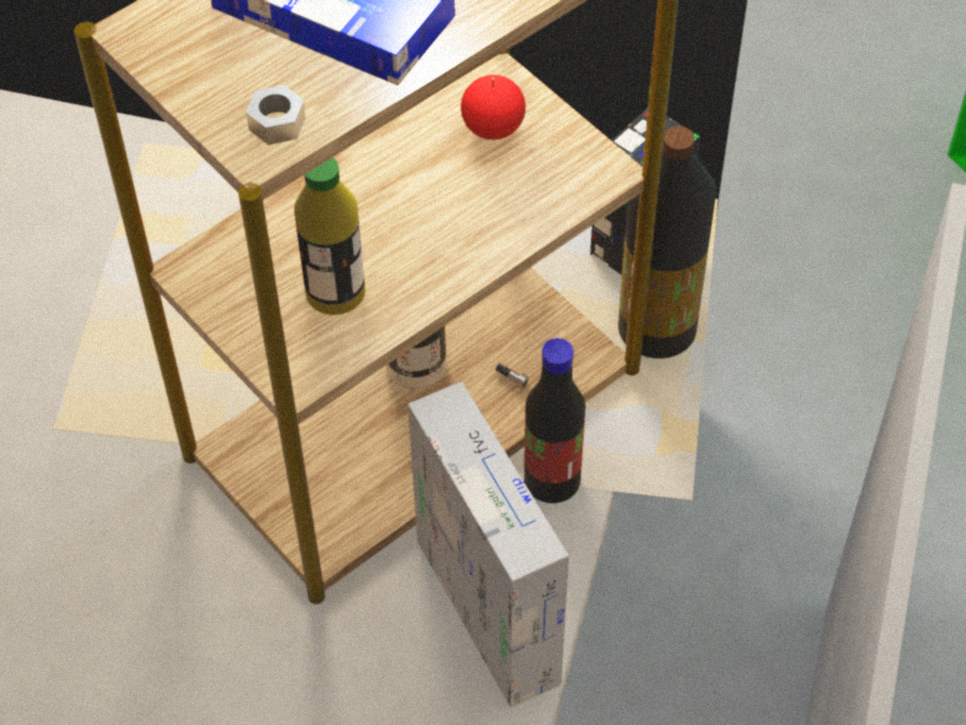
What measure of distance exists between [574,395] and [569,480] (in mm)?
131

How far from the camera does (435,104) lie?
186.3 cm

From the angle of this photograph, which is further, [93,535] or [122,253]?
[122,253]

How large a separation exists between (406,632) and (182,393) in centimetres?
32.9

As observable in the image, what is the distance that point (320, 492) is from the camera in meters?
1.963

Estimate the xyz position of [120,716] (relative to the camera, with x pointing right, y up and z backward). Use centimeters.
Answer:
(-35.2, -34.4, -183.8)

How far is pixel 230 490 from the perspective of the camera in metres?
1.965

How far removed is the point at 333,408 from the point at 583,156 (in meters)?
0.409

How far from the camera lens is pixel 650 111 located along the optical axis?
1729 millimetres

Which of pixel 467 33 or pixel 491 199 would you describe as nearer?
pixel 467 33

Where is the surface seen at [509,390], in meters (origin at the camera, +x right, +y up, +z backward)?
(0.029, -0.030, -2.035)

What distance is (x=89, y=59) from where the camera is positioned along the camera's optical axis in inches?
59.60

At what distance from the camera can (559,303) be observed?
6.897ft

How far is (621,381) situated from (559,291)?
140mm

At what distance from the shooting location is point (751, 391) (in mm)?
3044

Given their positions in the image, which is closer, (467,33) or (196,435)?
(467,33)

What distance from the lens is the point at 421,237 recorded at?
176.6 centimetres
